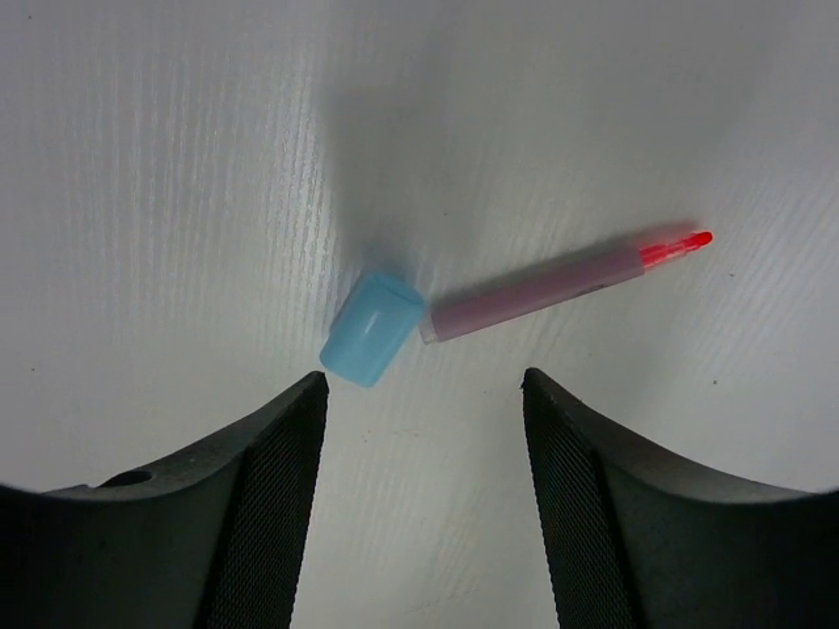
Imagine sliding the blue cap @ <383, 308> to where the pink pen @ <624, 261> is: how far left/right, up/down and forward/back does it go, by the camera's axes?
(A) 84 millimetres right, 17 millimetres up and 2 millimetres forward (B) 84 millimetres left, 17 millimetres up and 2 millimetres forward
Answer: (A)
Is the blue cap @ <383, 308> narrow enough for a parallel gripper with a 10 millimetres stroke?
(A) Yes (B) No
Answer: (B)
